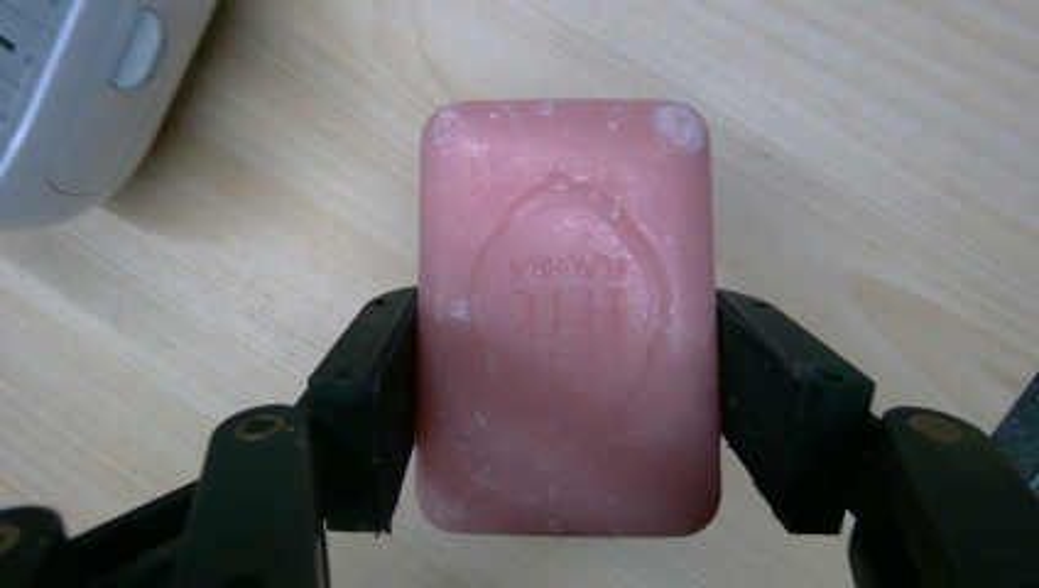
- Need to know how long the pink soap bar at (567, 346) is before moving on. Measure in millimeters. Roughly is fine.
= 71
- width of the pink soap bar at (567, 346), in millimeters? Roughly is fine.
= 49
